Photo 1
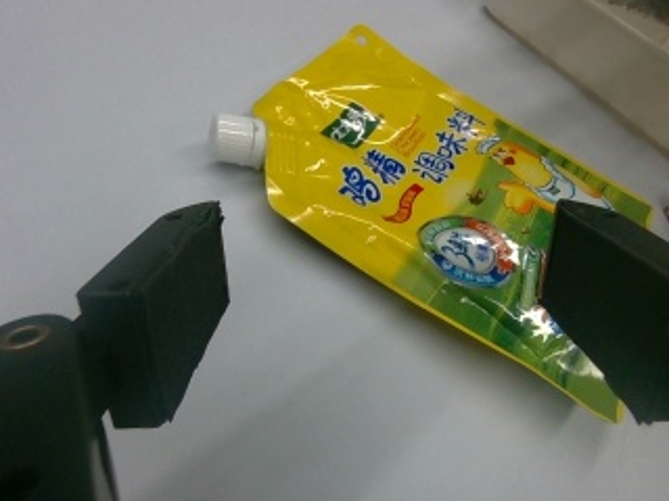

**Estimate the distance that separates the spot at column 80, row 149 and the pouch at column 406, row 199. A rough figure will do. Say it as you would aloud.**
One hundred forty-two millimetres.

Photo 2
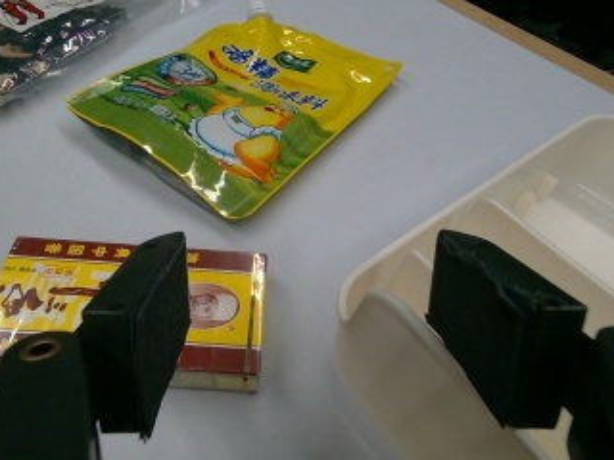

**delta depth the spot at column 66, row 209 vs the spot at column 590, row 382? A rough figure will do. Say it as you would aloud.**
One hundred sixty millimetres.

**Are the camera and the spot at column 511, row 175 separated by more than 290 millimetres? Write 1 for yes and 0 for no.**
0

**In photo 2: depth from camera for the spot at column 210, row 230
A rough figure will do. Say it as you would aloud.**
Two hundred thirty-one millimetres.

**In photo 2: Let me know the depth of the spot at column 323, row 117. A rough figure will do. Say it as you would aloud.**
Two hundred eighty-three millimetres.

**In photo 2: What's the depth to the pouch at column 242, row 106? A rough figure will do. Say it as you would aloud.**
Two hundred sixty-eight millimetres.

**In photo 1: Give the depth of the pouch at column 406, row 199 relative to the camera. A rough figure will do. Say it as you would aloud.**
Two hundred nine millimetres.

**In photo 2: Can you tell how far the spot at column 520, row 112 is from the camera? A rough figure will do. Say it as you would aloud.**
Three hundred thirty-seven millimetres.

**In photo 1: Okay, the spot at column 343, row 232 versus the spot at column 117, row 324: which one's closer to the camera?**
The spot at column 117, row 324.

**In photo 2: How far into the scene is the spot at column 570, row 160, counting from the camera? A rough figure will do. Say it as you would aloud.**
Two hundred sixty-eight millimetres.

